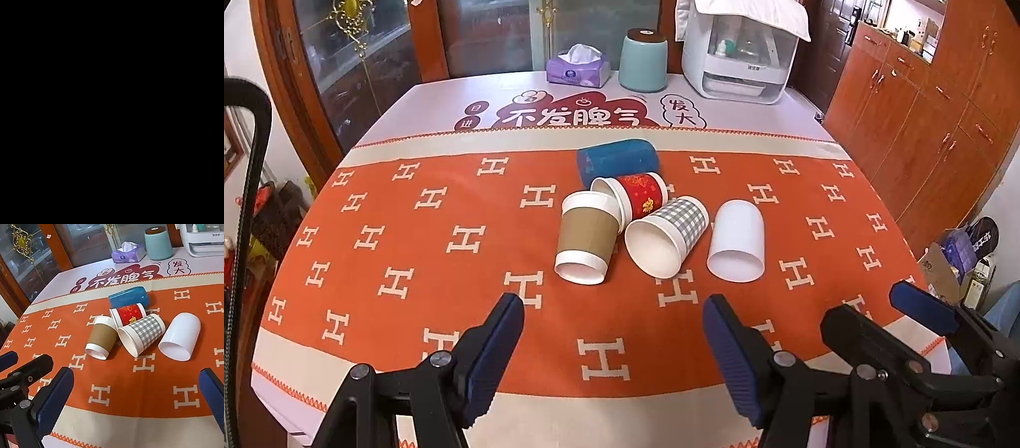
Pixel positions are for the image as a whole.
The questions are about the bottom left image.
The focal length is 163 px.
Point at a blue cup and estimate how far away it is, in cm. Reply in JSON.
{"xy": [129, 297], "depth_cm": 43.3}
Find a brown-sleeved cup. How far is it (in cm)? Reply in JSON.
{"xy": [101, 339], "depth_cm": 35.4}
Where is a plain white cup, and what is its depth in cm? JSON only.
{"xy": [179, 336], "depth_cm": 29.9}
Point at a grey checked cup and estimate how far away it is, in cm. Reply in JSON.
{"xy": [142, 334], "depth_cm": 32.6}
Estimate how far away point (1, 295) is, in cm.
111.2
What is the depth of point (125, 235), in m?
0.786
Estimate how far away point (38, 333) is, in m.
0.531
